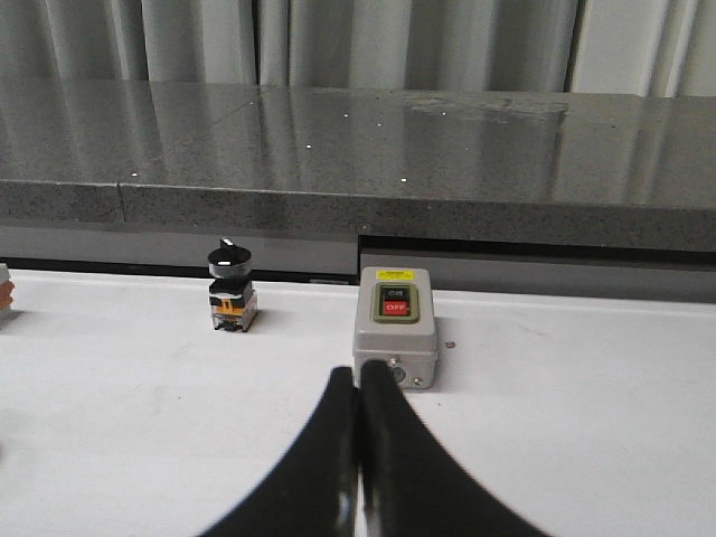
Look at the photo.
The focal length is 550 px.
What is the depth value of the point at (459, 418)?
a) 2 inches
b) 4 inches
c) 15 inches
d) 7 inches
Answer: c)
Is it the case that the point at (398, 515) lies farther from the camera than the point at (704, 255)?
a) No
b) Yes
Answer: a)
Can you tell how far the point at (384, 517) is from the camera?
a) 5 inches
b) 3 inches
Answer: b)
